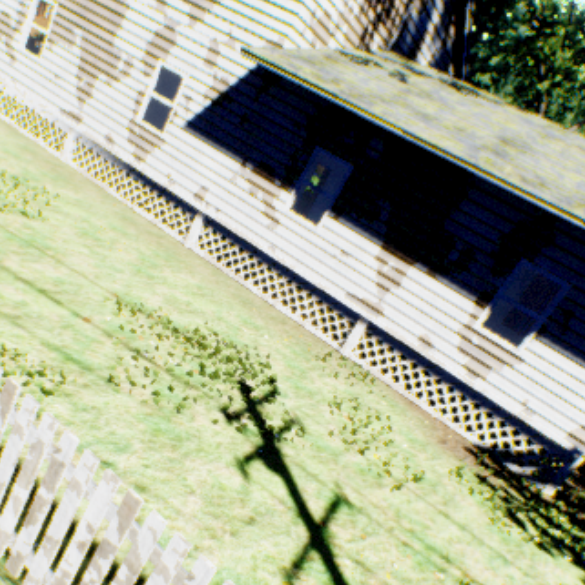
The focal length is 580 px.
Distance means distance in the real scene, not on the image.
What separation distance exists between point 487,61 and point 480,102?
56472 millimetres

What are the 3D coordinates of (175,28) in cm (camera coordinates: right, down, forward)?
(-296, -635, 1543)

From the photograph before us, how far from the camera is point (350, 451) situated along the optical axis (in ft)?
28.8

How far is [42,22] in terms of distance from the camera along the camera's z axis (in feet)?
57.6

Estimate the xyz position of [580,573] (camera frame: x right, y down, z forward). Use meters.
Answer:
(4.48, 4.41, 9.00)

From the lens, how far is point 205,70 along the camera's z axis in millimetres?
15064

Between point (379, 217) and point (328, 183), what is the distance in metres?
7.17

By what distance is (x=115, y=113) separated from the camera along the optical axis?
1620cm

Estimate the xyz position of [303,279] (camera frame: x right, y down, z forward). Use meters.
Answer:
(0.20, -0.21, 13.95)

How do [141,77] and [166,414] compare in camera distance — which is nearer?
[166,414]

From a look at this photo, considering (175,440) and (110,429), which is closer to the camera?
(110,429)

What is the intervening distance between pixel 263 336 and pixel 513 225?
526 centimetres

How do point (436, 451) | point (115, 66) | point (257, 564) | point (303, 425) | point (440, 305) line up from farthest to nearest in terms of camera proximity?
point (115, 66), point (440, 305), point (436, 451), point (303, 425), point (257, 564)

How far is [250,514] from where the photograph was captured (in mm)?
5877

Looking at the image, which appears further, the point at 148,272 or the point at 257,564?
the point at 148,272

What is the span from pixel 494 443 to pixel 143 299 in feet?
27.7

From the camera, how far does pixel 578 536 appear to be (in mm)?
10475

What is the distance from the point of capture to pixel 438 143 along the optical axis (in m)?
11.6

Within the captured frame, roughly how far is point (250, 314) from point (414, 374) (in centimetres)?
513

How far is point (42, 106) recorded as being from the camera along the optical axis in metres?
17.2

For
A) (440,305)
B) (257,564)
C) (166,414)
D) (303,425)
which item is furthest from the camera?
(440,305)

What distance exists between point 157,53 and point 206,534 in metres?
13.5

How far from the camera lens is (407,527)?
7.44m
